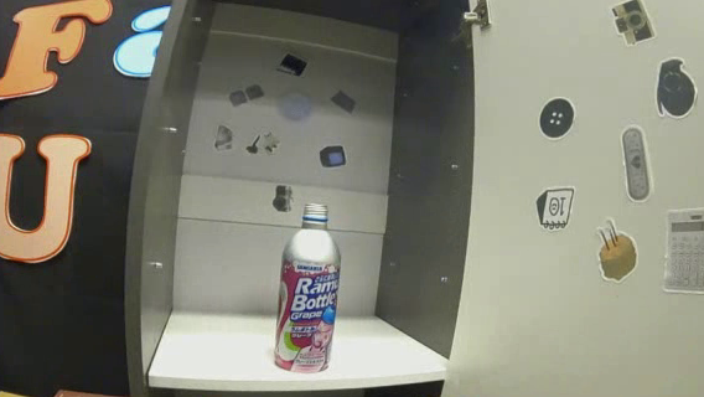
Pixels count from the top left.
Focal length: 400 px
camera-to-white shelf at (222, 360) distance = 38.1 cm
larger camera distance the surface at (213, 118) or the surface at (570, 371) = the surface at (213, 118)
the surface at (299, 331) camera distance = 39.2 cm
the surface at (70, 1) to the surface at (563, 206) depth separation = 36.7 cm
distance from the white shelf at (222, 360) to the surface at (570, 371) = 34.9 cm
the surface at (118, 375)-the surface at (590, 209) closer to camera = the surface at (590, 209)
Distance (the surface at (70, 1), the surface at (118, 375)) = 102.3 cm
